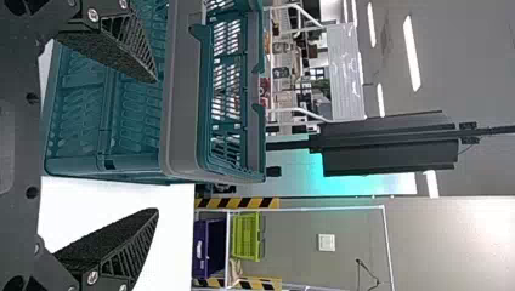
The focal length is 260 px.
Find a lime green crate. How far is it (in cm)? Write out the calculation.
Location: (243, 237)
Endpoints: (247, 214), (247, 260)
Apparent size = 260 - 214 = 46 px
Actual size ~ 32.1 cm
Distance from the camera = focal length * actual size / apparent size = 260 * 32.1 / 46 = 181.4 cm
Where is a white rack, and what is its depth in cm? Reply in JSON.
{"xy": [227, 257], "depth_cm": 184.2}
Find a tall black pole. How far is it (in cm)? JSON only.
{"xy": [388, 137], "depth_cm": 141.4}
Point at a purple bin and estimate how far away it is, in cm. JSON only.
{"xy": [211, 246], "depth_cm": 194.9}
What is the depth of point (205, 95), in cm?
30.5
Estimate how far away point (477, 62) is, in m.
2.80
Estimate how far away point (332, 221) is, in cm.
210.3
